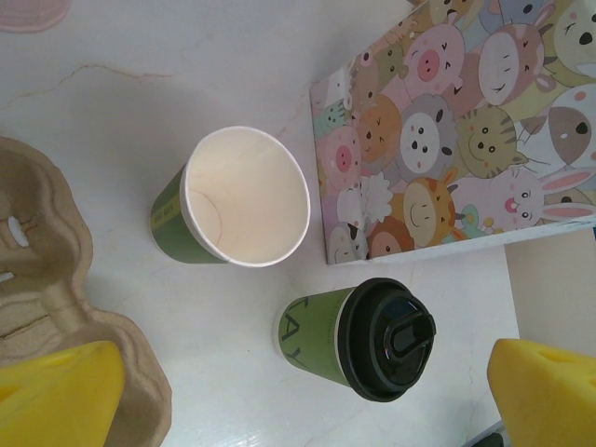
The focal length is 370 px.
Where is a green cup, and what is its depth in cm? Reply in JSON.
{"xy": [363, 337], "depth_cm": 24.8}
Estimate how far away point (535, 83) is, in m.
0.233
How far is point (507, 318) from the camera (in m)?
0.647
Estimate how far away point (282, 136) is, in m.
0.394
